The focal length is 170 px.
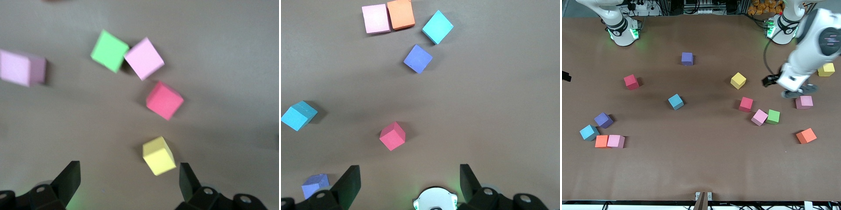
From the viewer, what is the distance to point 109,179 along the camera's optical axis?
51.7 centimetres

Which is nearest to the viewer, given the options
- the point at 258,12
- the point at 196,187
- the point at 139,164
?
the point at 196,187

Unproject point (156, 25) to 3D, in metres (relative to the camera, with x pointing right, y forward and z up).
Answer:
(0.036, 0.384, 0.186)

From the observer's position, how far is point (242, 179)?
1.663 ft

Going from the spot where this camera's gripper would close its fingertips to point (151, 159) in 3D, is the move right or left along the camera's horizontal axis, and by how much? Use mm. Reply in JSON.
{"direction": "right", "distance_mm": 37}

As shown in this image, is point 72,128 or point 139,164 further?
point 139,164

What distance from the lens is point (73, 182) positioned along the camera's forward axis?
136 millimetres

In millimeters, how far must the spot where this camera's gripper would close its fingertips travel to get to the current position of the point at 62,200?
64

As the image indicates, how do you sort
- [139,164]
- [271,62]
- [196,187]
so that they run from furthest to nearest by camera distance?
1. [139,164]
2. [271,62]
3. [196,187]

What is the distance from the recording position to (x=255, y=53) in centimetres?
39.9

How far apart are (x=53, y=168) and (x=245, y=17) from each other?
2.121 feet

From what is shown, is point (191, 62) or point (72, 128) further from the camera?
point (72, 128)

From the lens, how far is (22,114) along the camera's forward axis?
45.8 centimetres

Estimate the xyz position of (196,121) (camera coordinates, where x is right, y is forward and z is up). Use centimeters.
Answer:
(14.9, 45.5, -4.0)

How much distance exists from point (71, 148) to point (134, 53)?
32.9cm

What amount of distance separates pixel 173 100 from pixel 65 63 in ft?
0.913

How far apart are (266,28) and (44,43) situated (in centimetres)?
51.8

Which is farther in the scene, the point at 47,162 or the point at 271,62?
the point at 47,162

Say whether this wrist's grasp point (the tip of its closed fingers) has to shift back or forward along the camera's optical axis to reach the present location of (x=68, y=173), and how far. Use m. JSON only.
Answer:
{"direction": "back", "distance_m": 0.039}

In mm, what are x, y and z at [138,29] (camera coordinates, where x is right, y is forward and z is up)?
(-7, 389, 177)

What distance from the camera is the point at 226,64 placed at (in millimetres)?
408

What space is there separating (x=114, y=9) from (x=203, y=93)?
29.2cm

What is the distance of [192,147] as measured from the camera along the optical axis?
18.82 inches

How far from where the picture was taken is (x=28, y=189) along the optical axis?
0.535 m

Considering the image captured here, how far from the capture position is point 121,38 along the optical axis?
0.395m

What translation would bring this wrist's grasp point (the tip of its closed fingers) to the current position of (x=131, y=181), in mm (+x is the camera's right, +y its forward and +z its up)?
(-19, 353, -165)

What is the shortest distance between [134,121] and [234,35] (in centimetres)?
31.8
